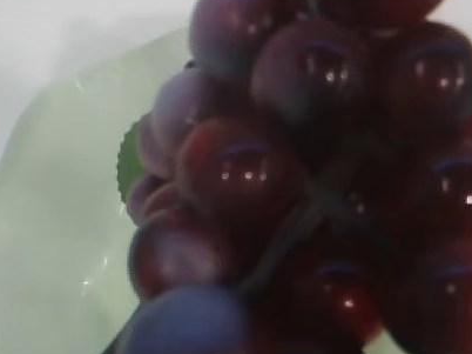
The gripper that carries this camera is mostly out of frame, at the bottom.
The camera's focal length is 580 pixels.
**Looking at the gripper, is the pale green plate near (35, 296) off to its left or its right?**
left

**Does the TCP fall short of the pale green plate near (35, 296) after 200 millimetres along its heading?**
no

